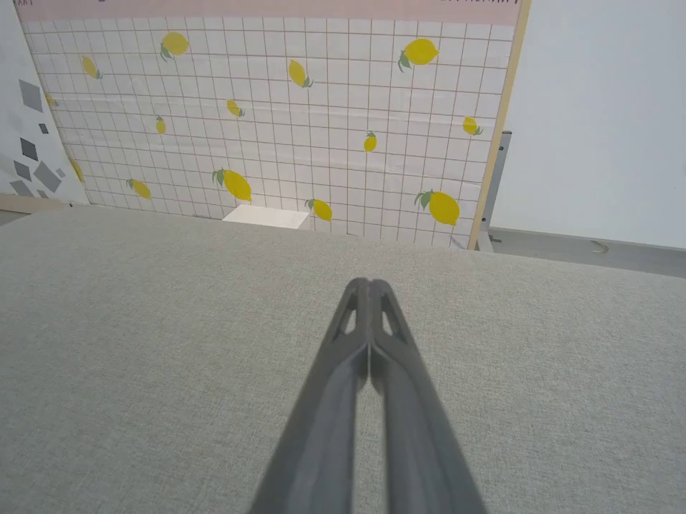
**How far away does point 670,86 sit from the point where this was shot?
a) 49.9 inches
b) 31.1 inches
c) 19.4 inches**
b

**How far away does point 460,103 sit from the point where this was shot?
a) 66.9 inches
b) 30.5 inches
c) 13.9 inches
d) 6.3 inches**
b

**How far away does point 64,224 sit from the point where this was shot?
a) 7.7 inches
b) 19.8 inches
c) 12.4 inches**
b

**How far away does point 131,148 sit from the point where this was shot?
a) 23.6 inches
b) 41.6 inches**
b

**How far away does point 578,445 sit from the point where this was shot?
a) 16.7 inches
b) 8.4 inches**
b

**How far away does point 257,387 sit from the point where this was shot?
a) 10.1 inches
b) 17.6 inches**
a

